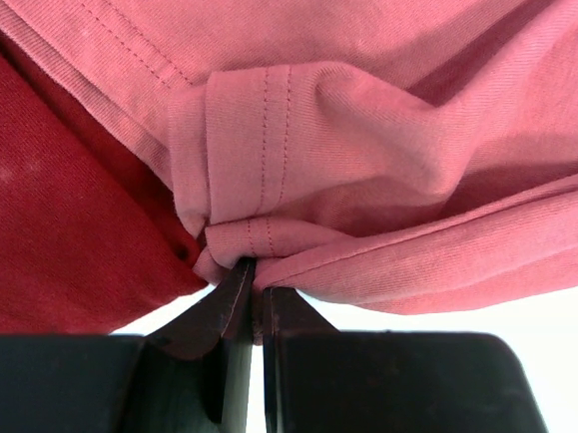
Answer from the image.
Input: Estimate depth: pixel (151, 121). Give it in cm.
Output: 11cm, roughly.
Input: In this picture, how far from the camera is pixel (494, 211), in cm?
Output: 12cm from the camera.
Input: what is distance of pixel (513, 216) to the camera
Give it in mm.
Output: The depth is 119mm.
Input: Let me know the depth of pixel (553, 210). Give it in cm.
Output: Around 12cm.
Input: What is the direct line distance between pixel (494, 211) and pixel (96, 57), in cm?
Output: Close to 12cm.
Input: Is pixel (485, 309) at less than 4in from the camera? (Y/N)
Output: N
